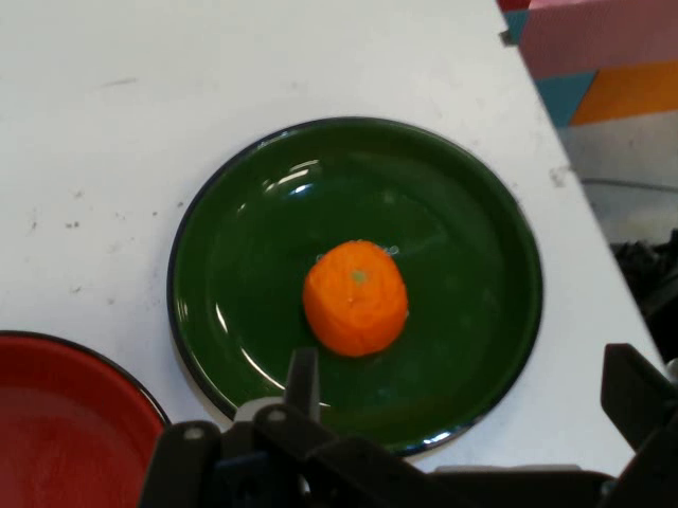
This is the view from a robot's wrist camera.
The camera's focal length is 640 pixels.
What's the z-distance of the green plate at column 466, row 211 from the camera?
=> 42.7 centimeters
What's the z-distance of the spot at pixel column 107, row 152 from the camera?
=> 46.9 centimeters
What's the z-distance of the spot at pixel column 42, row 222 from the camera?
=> 44.3 centimeters
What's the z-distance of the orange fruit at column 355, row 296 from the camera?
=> 36.0 centimeters
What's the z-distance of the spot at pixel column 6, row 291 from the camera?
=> 42.0 centimeters
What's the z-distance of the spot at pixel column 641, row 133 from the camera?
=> 123.7 centimeters
